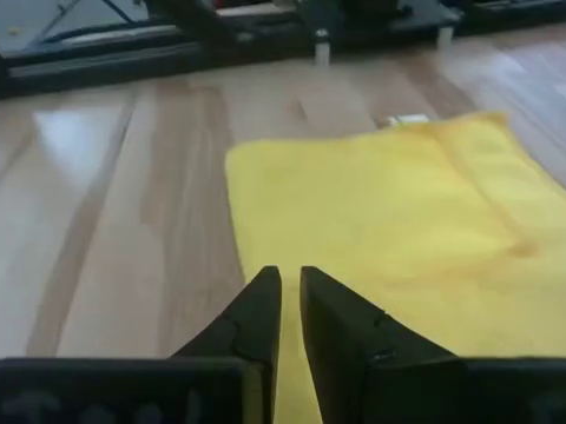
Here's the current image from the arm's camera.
<question>Give me the depth of pixel (350, 385). Tell me briefly.</question>
<answer>Along the camera's viewing axis, pixel (350, 385) is 6.9 centimetres out.</answer>
<question>Depth reading at pixel (124, 126)? Tell me briefly.</question>
<answer>Measured from the camera, pixel (124, 126) is 28.9 centimetres away.</answer>
<question>How far does pixel (382, 97) sit from pixel (350, 385)? Tell me briefly.</question>
<answer>The segment joining pixel (350, 385) and pixel (382, 97) has a length of 26.4 centimetres.</answer>
<question>How far does the camera sit from pixel (382, 97)? Tell me briefly.</question>
<answer>From the viewpoint of this photo, pixel (382, 97) is 29.7 centimetres away.</answer>
<question>I'd like the distance from the camera to pixel (469, 192). Tell me briefly.</question>
<answer>Pixel (469, 192) lies at roughly 21.4 centimetres from the camera.</answer>
<question>Is distance camera to pixel (37, 177) smaller than 40 centimetres?</question>
<answer>Yes.</answer>
<question>What is the distance between the camera and pixel (508, 312)? Tell me briefly.</question>
<answer>Relative to the camera, pixel (508, 312) sits at a depth of 16.3 centimetres.</answer>
